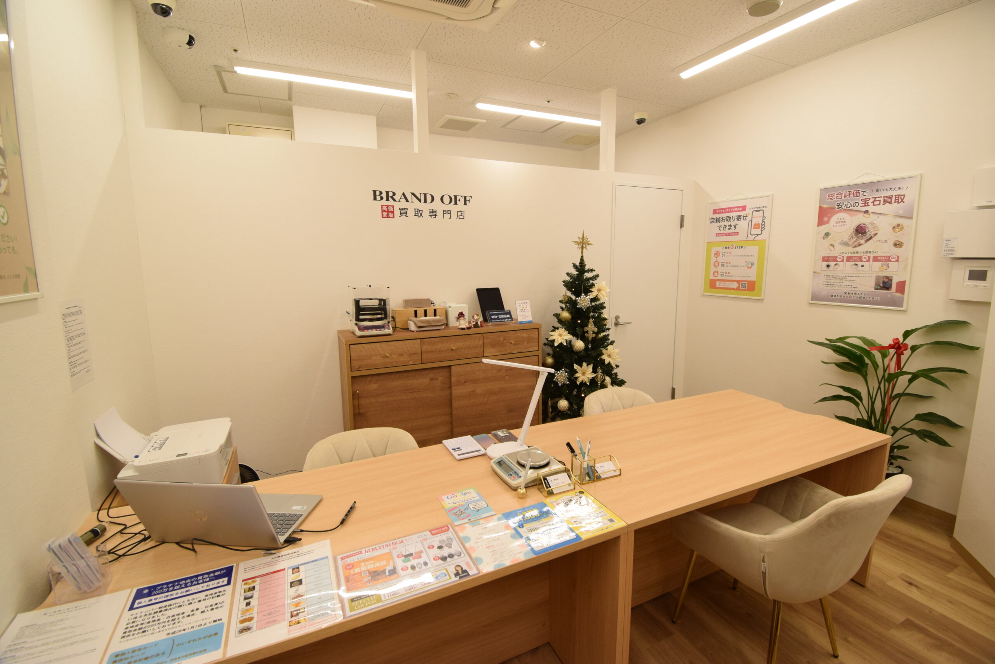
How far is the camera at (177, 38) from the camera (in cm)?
236.0
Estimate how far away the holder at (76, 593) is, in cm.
98.6
